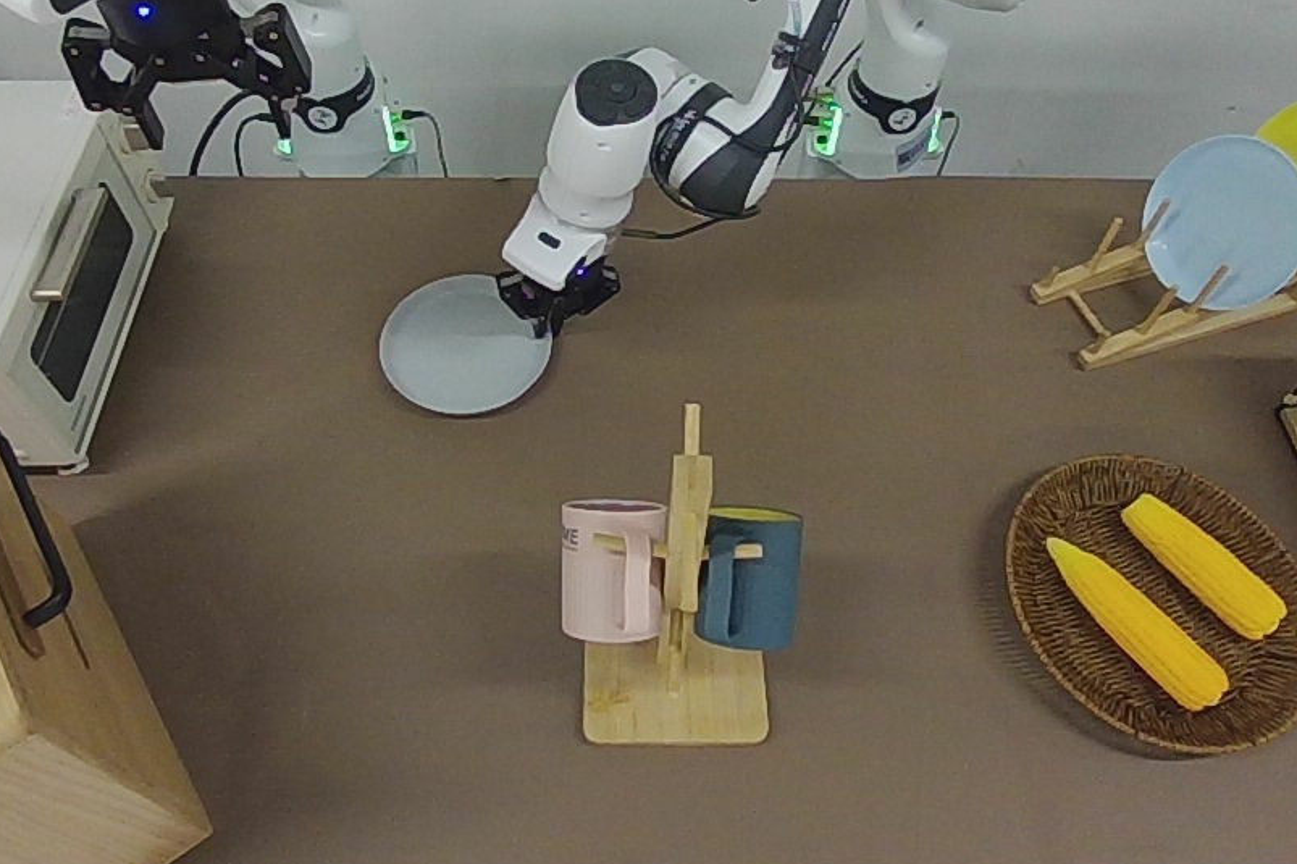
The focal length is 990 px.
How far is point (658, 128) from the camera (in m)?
0.881
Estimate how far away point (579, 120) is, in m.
0.814
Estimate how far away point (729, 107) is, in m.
0.883
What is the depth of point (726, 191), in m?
0.876
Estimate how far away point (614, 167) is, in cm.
83.7
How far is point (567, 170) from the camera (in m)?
0.851
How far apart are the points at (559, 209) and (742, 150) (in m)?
0.170
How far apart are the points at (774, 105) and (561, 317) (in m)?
0.344
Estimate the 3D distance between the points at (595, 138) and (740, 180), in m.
0.140
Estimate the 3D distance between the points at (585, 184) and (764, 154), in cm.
16.1
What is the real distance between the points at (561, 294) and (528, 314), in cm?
4.3
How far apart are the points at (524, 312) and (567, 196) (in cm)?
20.3
